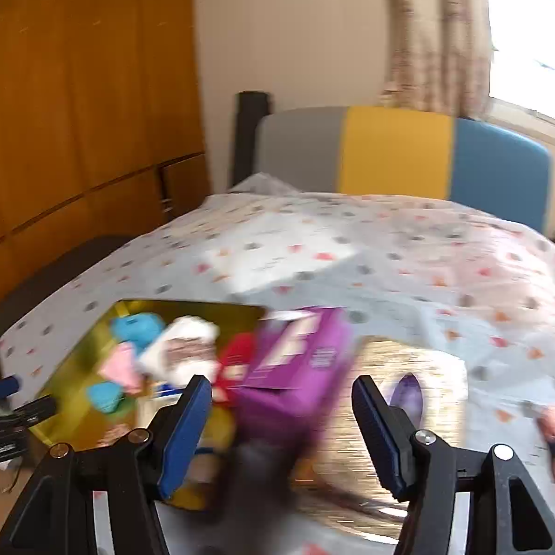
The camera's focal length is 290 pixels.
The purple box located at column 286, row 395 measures 7 centimeters across.
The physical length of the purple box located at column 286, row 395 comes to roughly 12 centimeters.
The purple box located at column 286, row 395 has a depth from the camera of 19 centimeters.
